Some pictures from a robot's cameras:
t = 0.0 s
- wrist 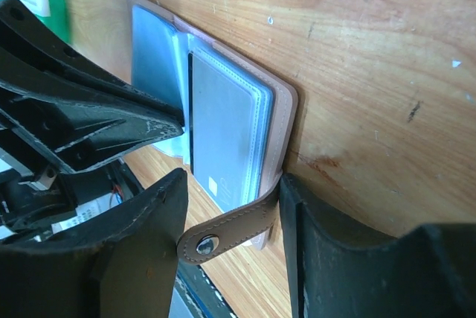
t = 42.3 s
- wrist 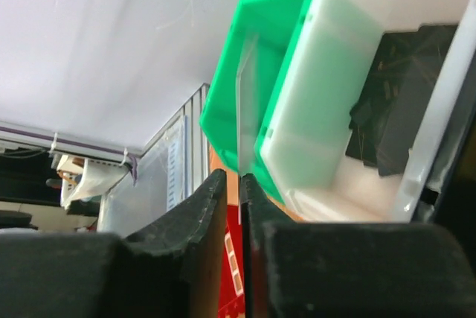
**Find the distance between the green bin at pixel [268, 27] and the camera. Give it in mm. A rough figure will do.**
about 333 millimeters

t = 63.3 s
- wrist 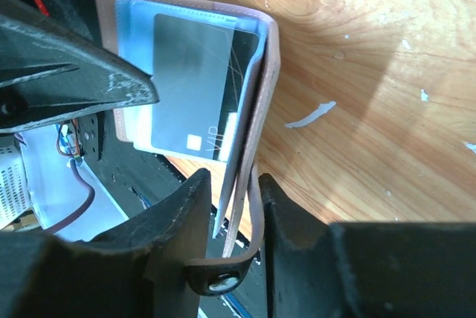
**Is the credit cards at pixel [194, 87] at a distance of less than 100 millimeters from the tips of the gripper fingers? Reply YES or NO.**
YES

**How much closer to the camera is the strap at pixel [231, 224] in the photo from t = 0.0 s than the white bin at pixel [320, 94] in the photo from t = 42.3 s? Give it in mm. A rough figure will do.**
118 millimeters

